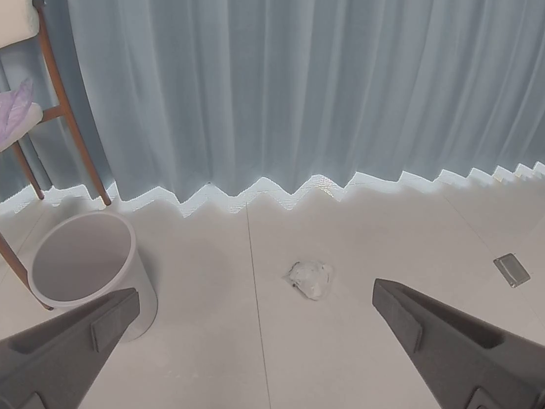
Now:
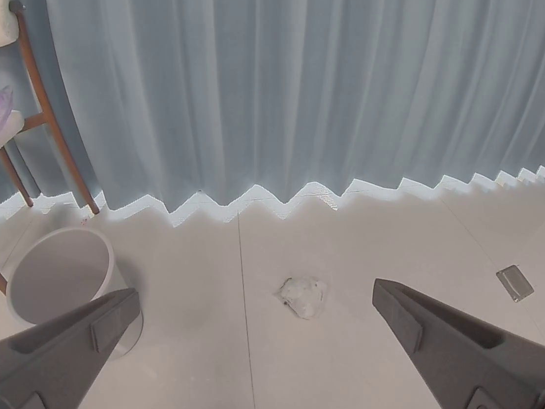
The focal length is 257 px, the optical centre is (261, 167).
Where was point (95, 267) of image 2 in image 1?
[116, 250]
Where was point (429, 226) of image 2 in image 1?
[428, 217]
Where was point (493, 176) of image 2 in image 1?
[491, 171]
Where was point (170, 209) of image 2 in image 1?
[181, 200]
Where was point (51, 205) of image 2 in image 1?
[62, 198]
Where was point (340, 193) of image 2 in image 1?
[343, 185]
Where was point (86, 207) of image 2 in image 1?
[98, 199]
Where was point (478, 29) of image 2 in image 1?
[474, 30]
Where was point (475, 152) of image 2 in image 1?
[473, 148]
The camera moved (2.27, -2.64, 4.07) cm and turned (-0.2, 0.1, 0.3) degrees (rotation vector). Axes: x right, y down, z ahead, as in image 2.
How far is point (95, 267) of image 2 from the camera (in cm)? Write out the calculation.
In image 1: (116, 250)
Lens distortion: too large to triangulate
Depth ≈ 50.3 cm
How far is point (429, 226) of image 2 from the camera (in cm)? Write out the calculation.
In image 1: (428, 217)
Lens distortion: too large to triangulate
Depth ≈ 74.1 cm
